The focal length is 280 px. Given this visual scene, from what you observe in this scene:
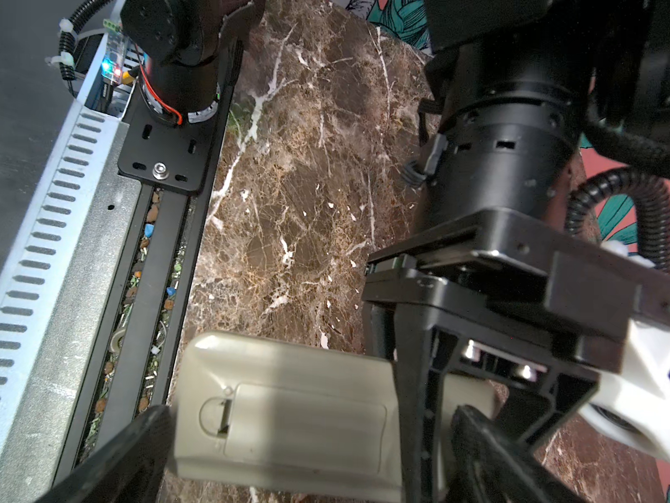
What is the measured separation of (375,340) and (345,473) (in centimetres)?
5.1

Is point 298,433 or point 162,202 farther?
point 162,202

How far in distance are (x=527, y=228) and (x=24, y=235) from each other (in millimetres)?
311

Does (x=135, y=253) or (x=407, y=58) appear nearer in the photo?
(x=135, y=253)

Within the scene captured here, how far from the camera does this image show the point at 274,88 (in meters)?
0.345

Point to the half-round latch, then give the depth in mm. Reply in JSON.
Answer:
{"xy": [214, 417], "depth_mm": 92}

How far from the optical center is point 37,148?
0.214 metres

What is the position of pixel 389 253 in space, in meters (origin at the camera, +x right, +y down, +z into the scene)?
(0.025, 0.001, 0.137)

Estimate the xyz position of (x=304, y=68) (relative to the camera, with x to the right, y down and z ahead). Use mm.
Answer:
(-42, -225, 377)

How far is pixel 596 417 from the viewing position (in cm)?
14.6

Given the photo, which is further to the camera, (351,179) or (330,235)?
(351,179)

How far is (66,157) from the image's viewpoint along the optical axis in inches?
8.75

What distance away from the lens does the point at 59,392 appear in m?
0.181

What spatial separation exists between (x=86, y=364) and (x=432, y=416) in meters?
0.241

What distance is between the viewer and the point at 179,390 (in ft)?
0.309

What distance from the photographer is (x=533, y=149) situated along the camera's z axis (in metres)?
0.112

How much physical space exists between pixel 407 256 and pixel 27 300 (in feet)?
0.873

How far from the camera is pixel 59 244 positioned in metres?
0.204
